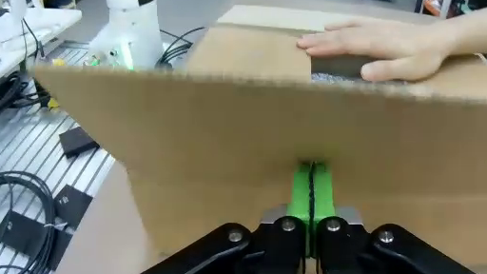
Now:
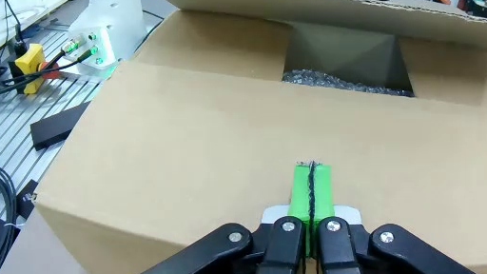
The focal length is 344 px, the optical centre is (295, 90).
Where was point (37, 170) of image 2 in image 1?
[70, 175]
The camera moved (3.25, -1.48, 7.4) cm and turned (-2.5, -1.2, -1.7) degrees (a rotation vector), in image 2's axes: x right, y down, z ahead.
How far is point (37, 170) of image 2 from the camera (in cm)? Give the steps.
Same point in image 1: (70, 175)
Lens distortion: too large to triangulate
Estimated depth ≈ 42.2 cm
